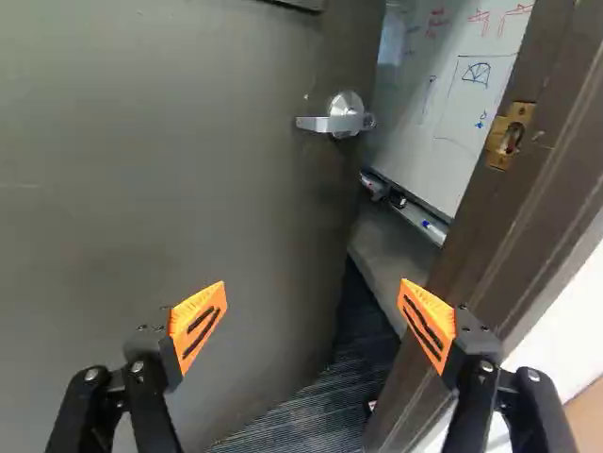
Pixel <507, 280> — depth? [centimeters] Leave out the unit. 26.2
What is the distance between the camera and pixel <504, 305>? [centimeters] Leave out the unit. 27.0
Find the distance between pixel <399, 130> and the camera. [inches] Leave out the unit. 36.2
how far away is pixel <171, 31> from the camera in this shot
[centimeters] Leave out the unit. 26.3
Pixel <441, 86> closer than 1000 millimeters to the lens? Yes.
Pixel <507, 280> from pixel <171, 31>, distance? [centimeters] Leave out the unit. 50.0
